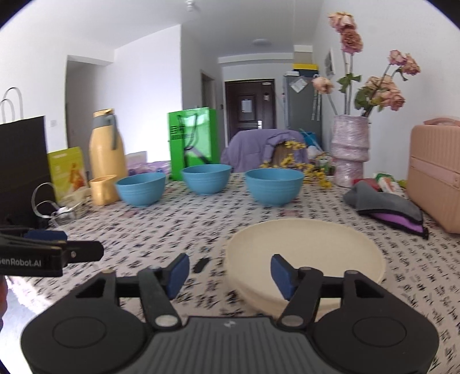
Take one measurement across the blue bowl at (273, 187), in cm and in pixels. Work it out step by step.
True span ≈ 12.3 cm
Opposite edges: (247, 187), (301, 187)
Apparent span = 301 - 247 = 54 px
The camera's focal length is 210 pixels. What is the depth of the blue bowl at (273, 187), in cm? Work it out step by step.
Depth = focal length · true span / apparent span = 210 · 12.3 / 54 = 47.8 cm
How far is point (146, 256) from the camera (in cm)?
31.2
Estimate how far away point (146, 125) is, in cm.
290.8
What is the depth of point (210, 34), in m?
2.717
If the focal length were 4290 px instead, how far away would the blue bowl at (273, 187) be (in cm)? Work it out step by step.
Depth = focal length · true span / apparent span = 4290 · 12.3 / 54 = 977.2 cm
